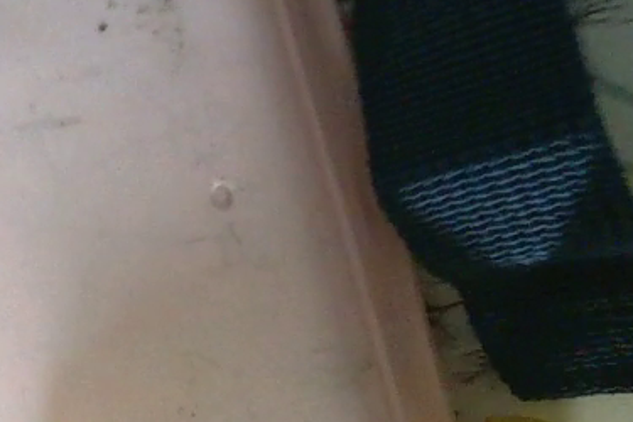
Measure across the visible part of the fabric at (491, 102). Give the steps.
Physical size ≈ 2.5 cm
Edges: (369, 146), (584, 69)
Apparent size = √((584 − 369)² + (146 − 69)²) = 228 px
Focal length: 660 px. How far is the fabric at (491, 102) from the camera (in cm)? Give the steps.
Distance = focal length × physical size ÷ apparent size = 660 × 2.5 ÷ 228 = 7.2 cm
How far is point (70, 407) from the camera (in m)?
0.099
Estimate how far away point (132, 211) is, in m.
0.088
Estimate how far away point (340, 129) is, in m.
0.081
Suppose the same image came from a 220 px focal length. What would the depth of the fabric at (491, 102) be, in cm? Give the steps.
Distance = focal length × physical size ÷ apparent size = 220 × 2.5 ÷ 228 = 2.4 cm
